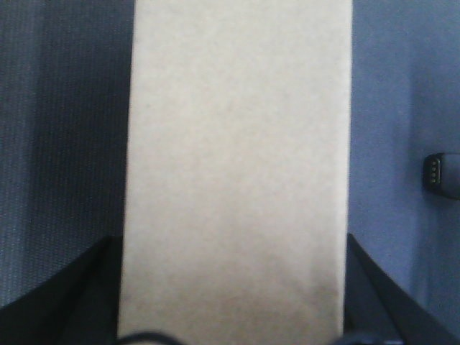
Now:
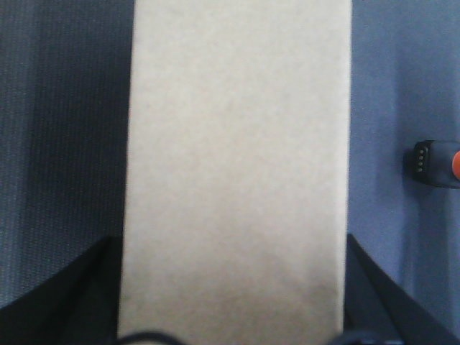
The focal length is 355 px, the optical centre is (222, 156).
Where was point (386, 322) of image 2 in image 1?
on the gripper
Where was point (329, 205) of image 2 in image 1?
[327, 204]
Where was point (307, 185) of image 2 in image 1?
[305, 184]
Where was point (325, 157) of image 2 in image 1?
[323, 155]
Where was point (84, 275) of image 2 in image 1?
on the gripper
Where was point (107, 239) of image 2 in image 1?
on the gripper
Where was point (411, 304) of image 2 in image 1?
on the gripper
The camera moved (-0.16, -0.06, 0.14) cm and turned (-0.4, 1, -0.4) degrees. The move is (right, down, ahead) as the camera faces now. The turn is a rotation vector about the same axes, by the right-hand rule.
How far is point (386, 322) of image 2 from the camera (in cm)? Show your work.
In image 1: it moves with the camera, so can't triangulate
Depth by eye ~ 6.9 cm
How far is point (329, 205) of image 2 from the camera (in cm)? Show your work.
In image 1: (327, 204)
Lens distortion: small
Corrected for the turn = (327, 204) rotated by (0.4, -1, 0.4) degrees = (320, 202)
Disparity in x = 320 - 329 = -9 px, too small to triangulate
Depth by eye ~ 8.0 cm
